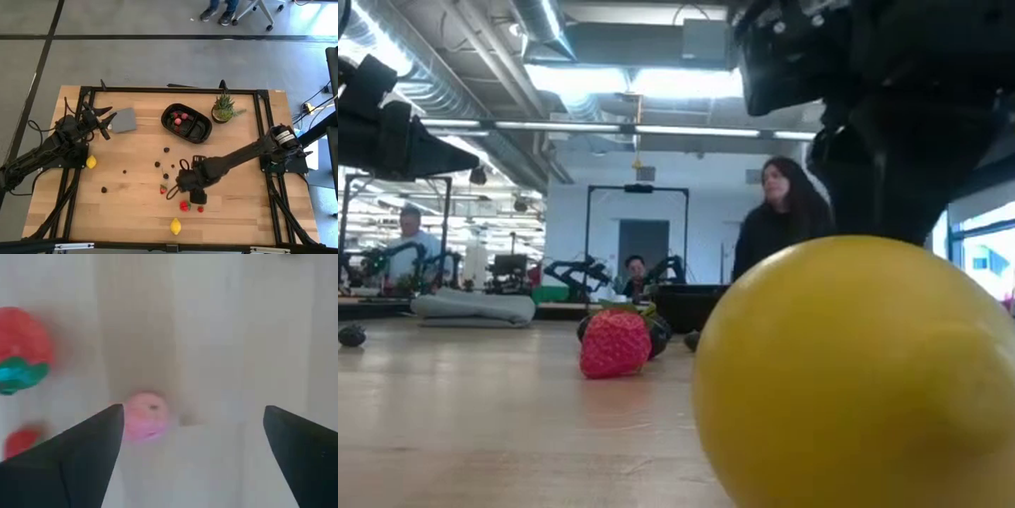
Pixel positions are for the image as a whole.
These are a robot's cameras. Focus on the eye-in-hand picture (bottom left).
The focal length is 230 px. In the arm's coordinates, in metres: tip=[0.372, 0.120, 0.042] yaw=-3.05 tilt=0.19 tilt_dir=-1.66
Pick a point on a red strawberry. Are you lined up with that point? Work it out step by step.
Red strawberry: at (0, 349)
Where the gripper would land: (188, 394)
Gap right in the picture ≈ -0.097 m
Gap up in the picture ≈ 0.033 m
Picture right, in the arm's axes = (cos(yaw), sin(yaw)) = (cos(-3.05), sin(-3.05)) = (-0.996, -0.091)
Picture up, in the arm's axes = (-sin(yaw), cos(yaw)) = (0.091, -0.996)
Move = gap right · picture right + gap up · picture up = -0.097 · (-0.996, -0.091) + 0.033 · (0.091, -0.996) = (0.100, -0.024) m
Target = tip + move = (0.372, 0.120) + (0.100, -0.024) = (0.472, 0.096) m
Distance to move = √(0.100² + (-0.024)²) = 0.103 m
Lined up (within 0.02 m)? 0.103 ≥ 0.02, so no
